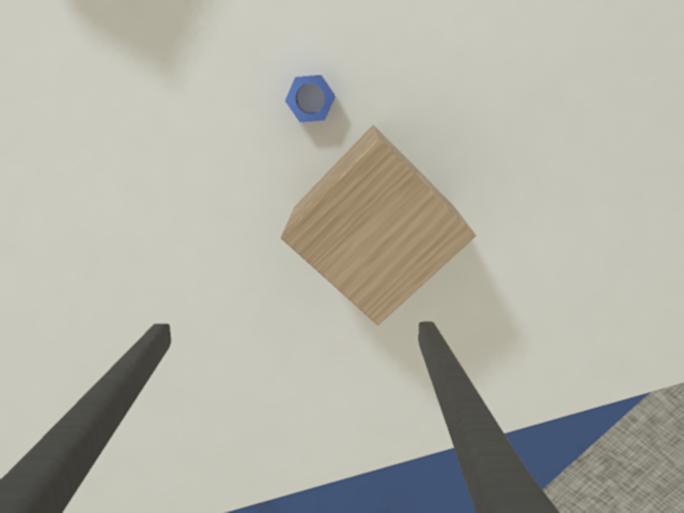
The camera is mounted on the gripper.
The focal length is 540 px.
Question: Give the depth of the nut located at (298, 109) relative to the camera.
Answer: 19.8 centimetres

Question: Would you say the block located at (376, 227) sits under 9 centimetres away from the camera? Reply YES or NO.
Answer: NO

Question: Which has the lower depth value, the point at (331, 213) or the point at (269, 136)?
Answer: The point at (331, 213)

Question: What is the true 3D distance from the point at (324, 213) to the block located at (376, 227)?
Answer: 1.7 centimetres

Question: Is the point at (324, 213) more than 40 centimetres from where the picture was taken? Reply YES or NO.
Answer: NO

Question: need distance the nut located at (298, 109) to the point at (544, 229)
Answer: 10.9 centimetres

